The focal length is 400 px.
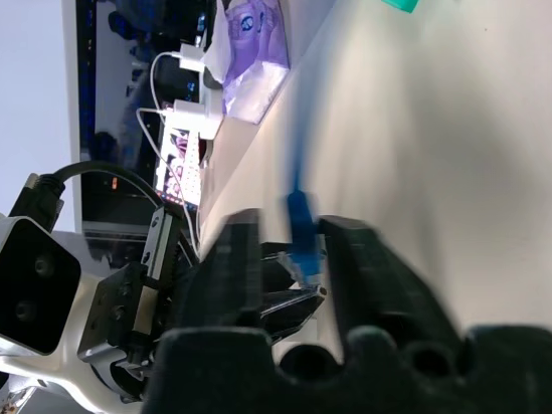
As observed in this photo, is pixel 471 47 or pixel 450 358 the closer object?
pixel 450 358

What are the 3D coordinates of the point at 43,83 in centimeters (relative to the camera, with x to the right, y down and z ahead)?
(-61.6, -32.7, 103.5)

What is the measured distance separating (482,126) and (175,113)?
50.3 centimetres

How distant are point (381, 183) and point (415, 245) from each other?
48 mm

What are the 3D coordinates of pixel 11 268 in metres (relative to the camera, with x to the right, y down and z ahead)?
(-0.089, 0.021, 0.130)

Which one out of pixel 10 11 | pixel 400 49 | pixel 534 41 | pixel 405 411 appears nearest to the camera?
pixel 405 411

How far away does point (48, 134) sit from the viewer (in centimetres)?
112.4

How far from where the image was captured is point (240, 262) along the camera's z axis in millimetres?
83

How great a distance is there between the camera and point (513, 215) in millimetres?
159

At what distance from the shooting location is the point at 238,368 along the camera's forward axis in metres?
0.053

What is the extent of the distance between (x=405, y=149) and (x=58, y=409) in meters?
0.228

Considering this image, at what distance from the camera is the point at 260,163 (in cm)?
44.1

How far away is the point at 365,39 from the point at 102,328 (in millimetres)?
236

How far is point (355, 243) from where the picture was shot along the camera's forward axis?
0.304ft

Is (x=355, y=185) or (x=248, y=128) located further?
(x=248, y=128)

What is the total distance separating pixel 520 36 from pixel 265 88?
25.6cm

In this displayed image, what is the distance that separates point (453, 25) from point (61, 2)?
3.365 feet

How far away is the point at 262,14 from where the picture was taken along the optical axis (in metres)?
0.411

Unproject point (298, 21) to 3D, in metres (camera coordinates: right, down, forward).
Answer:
(0.021, -0.175, 0.379)

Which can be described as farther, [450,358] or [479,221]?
[479,221]

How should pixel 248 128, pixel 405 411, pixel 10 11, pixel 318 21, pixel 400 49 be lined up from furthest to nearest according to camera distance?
pixel 10 11 > pixel 248 128 > pixel 318 21 > pixel 400 49 > pixel 405 411

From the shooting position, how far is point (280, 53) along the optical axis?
38.7cm

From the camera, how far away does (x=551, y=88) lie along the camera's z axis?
0.491 ft
